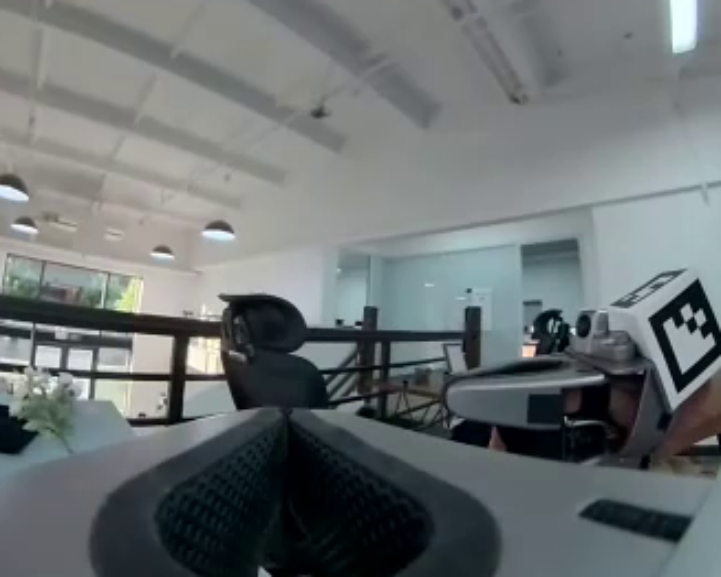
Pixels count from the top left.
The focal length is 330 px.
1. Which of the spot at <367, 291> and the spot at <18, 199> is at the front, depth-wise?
spot at <18, 199>
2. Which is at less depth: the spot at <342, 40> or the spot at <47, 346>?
spot at <342, 40>
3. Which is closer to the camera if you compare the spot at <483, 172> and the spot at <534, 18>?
spot at <534, 18>
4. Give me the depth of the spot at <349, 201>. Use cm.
490
